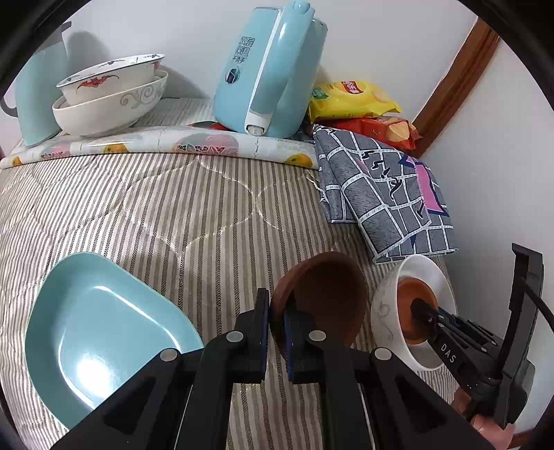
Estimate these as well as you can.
(1) Let me know the depth of the floral mat near (155, 141). [centimeters]
Solution: 20.9 centimetres
(2) Which is further into the scene, the light blue kettle near (270, 68) or the dark brown dish near (328, 294)?
Solution: The light blue kettle
(3) Does pixel (349, 201) appear deeper in the image than the white bowl near (388, 307)? Answer yes or no.
Solution: Yes
(4) Say how far the floral mat near (155, 141) is from the white bowl near (388, 307). [centimeters]
Solution: 30.2 centimetres
(5) what depth is pixel (206, 89) at
[centimeters]
Solution: 32.0 centimetres
